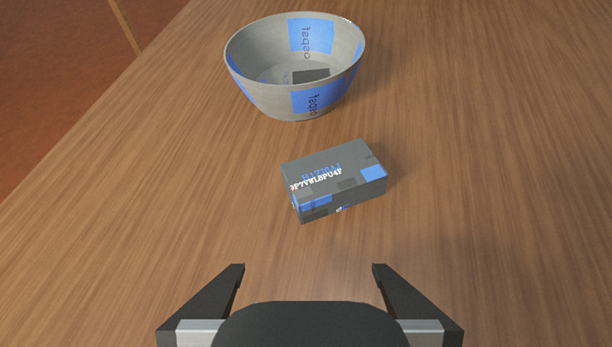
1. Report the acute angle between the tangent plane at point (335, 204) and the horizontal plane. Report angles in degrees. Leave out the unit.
90
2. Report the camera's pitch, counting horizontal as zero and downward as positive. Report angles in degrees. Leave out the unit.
50
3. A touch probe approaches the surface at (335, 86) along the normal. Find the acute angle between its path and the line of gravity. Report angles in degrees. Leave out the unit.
75
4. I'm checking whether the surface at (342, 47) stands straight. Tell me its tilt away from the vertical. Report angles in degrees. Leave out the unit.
19
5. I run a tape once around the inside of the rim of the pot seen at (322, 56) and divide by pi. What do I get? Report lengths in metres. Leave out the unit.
0.13
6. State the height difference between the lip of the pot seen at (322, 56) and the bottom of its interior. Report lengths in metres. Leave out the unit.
0.05
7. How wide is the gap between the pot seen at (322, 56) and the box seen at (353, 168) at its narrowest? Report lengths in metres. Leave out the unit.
0.05
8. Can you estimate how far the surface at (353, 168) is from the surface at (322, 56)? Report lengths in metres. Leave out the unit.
0.18
